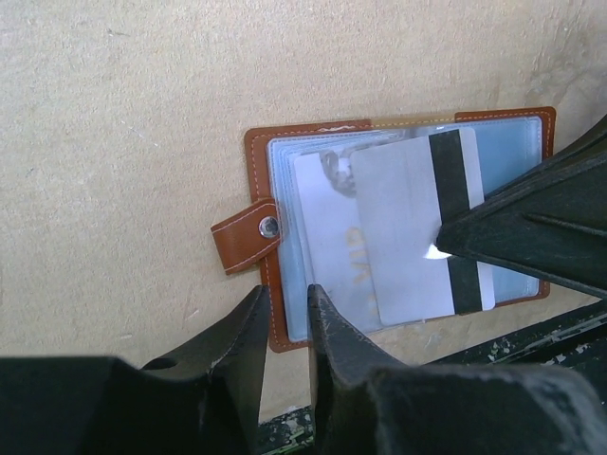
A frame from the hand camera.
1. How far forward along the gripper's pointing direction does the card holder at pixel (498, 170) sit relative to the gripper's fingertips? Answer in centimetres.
6.3 cm or so.
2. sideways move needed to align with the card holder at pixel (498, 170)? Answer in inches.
Looks like 4.1 in right.
